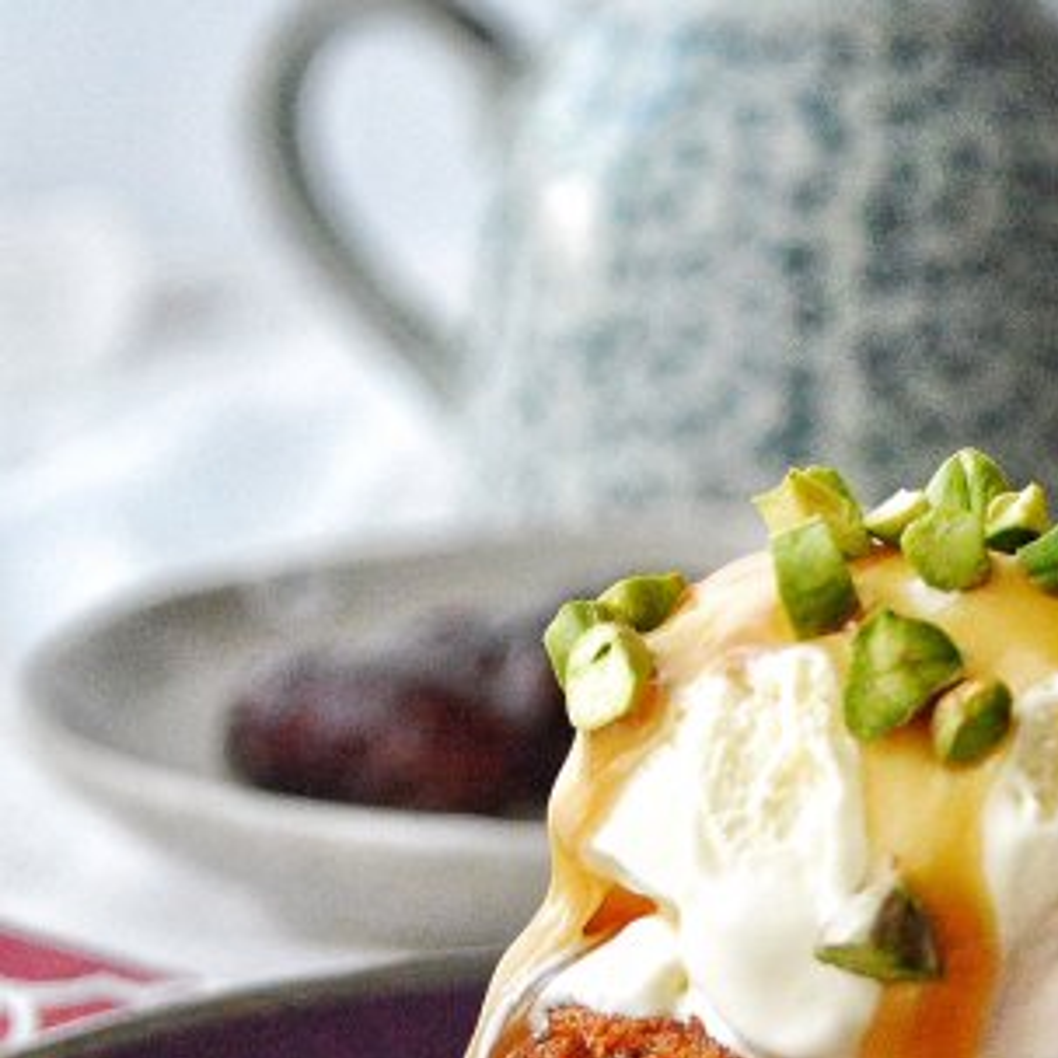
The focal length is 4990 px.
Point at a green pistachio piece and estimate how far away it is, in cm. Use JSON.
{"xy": [895, 672], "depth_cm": 39.2}
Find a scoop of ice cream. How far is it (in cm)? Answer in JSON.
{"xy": [1052, 874], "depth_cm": 39.4}
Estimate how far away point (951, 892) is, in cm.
39.3
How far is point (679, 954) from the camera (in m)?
0.41
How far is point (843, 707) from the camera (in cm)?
39.7
